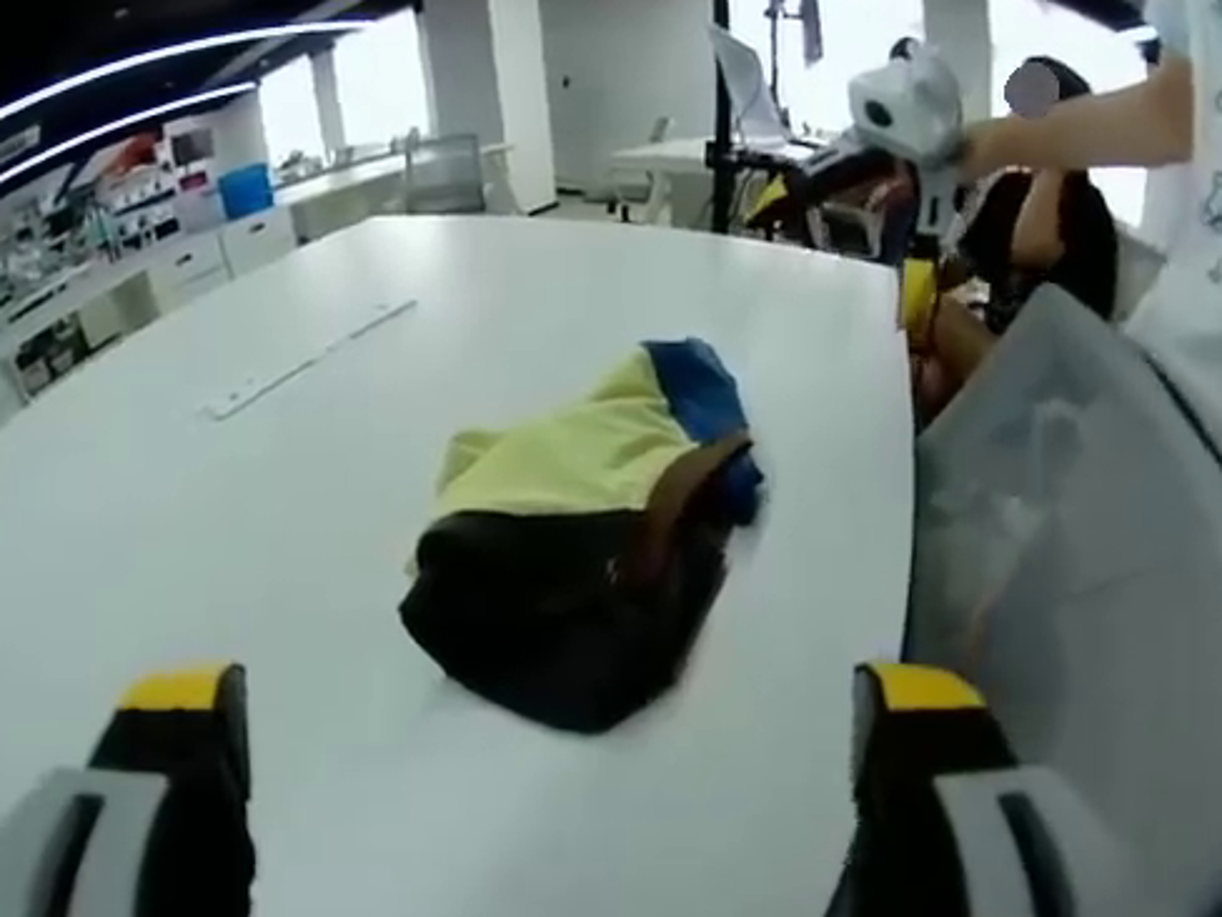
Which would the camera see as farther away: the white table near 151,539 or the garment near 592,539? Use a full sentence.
Of the white table near 151,539 and the garment near 592,539, the one farther from the camera is the white table.
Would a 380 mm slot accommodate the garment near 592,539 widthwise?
yes
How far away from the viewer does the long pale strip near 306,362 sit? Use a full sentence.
The distance from the camera to the long pale strip near 306,362 is 537 mm.
